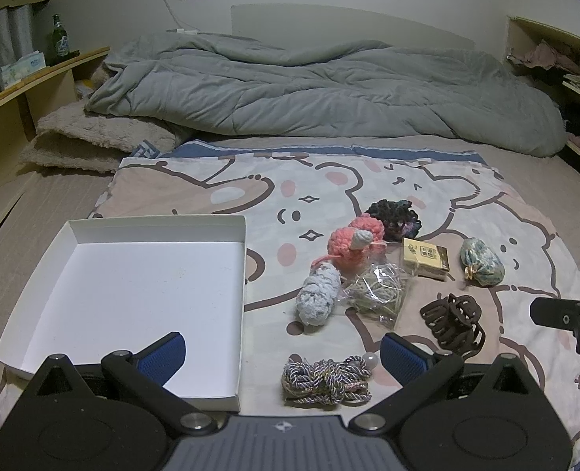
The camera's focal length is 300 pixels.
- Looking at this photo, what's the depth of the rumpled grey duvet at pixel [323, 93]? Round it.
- Its depth is about 0.80 metres.
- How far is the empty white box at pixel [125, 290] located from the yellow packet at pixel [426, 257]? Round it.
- Close to 0.43 metres.
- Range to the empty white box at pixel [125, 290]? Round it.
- It's about 0.36 metres away.
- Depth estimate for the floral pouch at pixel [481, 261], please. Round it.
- Close to 0.37 metres.
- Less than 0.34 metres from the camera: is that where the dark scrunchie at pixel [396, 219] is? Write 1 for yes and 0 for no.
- 0
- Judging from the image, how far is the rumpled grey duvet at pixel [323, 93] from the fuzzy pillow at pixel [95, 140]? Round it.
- roughly 0.64 metres
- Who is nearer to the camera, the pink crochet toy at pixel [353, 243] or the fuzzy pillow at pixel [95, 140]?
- It looks like the pink crochet toy is nearer.
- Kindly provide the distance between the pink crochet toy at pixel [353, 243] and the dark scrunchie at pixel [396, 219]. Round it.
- ~0.14 metres
